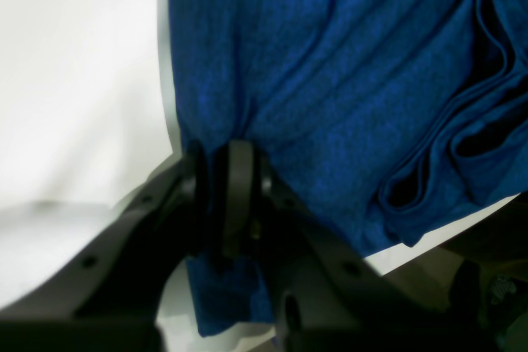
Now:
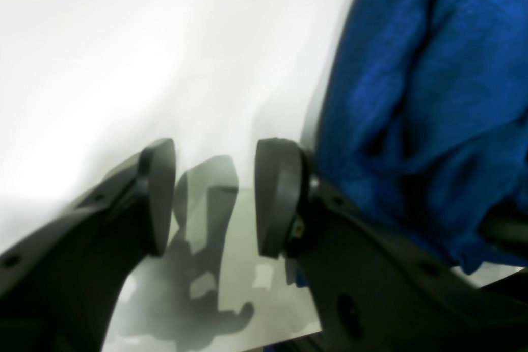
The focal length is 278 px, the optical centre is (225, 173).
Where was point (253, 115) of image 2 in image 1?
[79, 140]
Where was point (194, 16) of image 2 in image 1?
out of view
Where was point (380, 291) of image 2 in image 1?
on the gripper
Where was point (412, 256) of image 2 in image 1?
on the gripper
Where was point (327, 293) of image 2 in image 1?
on the gripper
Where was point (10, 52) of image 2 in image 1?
out of view
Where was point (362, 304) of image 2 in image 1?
on the gripper
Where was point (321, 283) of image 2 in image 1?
on the gripper
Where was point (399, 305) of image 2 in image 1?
on the gripper
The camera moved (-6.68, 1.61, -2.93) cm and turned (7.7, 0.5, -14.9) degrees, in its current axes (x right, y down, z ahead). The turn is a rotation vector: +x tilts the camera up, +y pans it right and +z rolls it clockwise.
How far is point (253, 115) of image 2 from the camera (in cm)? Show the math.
Same point in image 1: (79, 140)
Lens distortion: small
With the camera's turn undone = (79, 140) rotated by (-7.7, -0.5, 14.9) degrees = (87, 141)
Disparity in x = 87 - 253 = -166 px
Pixels from centre = 87 - 225 = -138 px
Depth = (focal length * move right - pixels from centre * move ahead) / disparity = (278 * (-6.68) - (-138) * (-2.93)) / (-166) = (-1857.04 - 404.34) / (-166) = -2261.38 / (-166) = 13.6 cm
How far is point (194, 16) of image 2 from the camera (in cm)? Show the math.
Same point in image 1: out of view, so can't triangulate
Depth ~ 12.0 cm
